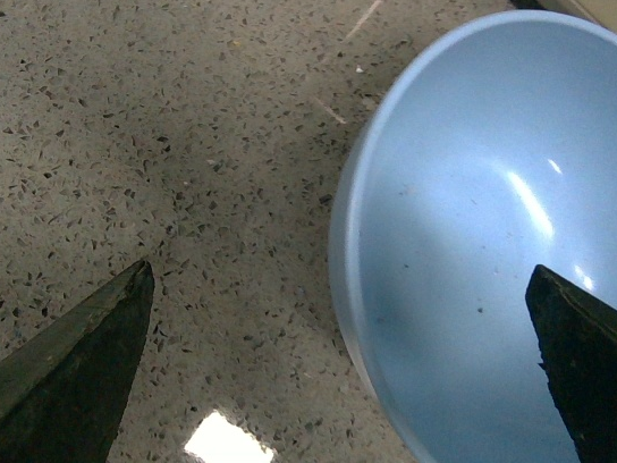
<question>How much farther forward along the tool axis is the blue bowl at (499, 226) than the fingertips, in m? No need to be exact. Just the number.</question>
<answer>0.07</answer>
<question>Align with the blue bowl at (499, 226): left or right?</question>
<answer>right</answer>
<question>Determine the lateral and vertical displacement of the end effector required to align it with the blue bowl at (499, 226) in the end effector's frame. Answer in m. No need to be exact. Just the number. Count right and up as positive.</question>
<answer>(0.07, -0.03)</answer>
